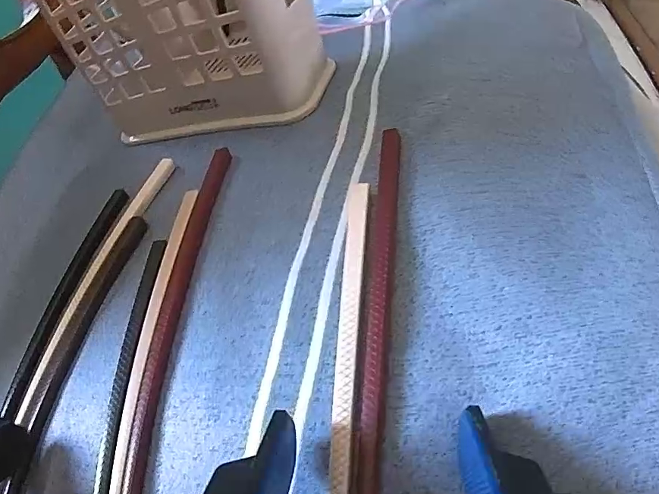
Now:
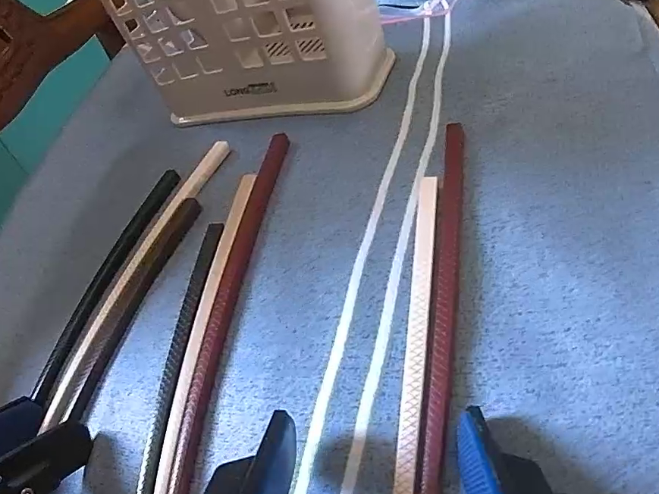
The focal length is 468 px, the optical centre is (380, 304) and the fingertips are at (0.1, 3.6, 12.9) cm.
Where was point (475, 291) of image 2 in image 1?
[407, 294]
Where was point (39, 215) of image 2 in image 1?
out of view
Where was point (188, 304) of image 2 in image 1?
[134, 319]
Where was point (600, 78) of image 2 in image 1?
[536, 75]
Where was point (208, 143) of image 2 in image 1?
[154, 161]
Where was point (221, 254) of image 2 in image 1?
[164, 270]
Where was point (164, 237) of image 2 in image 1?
[113, 255]
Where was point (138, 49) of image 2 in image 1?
[86, 71]
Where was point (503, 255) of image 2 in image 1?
[434, 258]
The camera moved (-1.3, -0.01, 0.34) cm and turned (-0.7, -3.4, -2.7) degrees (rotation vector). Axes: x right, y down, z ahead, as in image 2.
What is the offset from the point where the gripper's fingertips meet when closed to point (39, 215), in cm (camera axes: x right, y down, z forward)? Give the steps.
Match in image 1: out of view, so can't triangulate
Depth ≈ 21.5 cm
Right of the camera ≈ -19.8 cm
Down from the camera ≈ -5.2 cm
Offset = (right, down, depth) - fingertips = (-19.8, -5.2, 21.5) - (0.1, 3.6, 12.9) = (-19.9, -8.8, 8.6) cm
Between the fingers? no
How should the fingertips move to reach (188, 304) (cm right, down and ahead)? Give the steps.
Match in image 1: (134, 319)
Lens distortion: too large to triangulate
Depth ≈ 16.4 cm
Right of the camera ≈ -7.1 cm
Down from the camera ≈ 0.0 cm
Offset = (right, down, depth) - fingertips = (-7.1, 0.0, 16.4) - (0.1, 3.6, 12.9) = (-7.2, -3.6, 3.5) cm
Between the fingers? no
